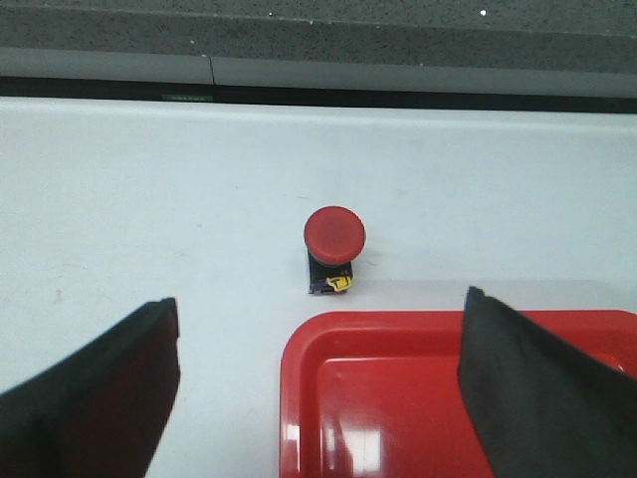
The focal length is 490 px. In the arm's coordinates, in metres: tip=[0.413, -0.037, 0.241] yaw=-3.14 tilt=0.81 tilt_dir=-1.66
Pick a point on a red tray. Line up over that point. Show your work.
Red tray: at (372, 408)
Going straight down, the gripper lands at: (270, 421)
Gap right in the image ≈ 0.065 m
Gap up in the image ≈ 0.009 m
Image right, in the arm's axes = (cos(yaw), sin(yaw)) = (cos(-3.14), sin(-3.14)) = (-1.000, -0.002)
Image up, in the arm's axes = (-sin(yaw), cos(yaw)) = (0.002, -1.000)
Move = gap right · image right + gap up · image up = 0.065 · (-1.000, -0.002) + 0.009 · (0.002, -1.000) = (-0.065, -0.009) m
New position = tip + move = (0.413, -0.037) + (-0.065, -0.009) = (0.348, -0.046) m
Distance to move = √((-0.065)² + (-0.009)²) = 0.066 m
Lined up before the move (within 0.02 m)? 0.066 ≥ 0.02, so no
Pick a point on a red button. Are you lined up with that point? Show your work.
Red button: at (334, 231)
Going straight down, the gripper lands at: (270, 421)
Gap right in the image ≈ 0.028 m
Gap up in the image ≈ 0.103 m
Image right, in the arm's axes = (cos(yaw), sin(yaw)) = (cos(-3.14), sin(-3.14)) = (-1.000, -0.002)
Image up, in the arm's axes = (-sin(yaw), cos(yaw)) = (0.002, -1.000)
Move = gap right · image right + gap up · image up = 0.028 · (-1.000, -0.002) + 0.103 · (0.002, -1.000) = (-0.028, -0.103) m
New position = tip + move = (0.413, -0.037) + (-0.028, -0.103) = (0.385, -0.140) m
Distance to move = √((-0.028)² + (-0.103)²) = 0.107 m
Lined up (within 0.02 m)? 0.107 ≥ 0.02, so no
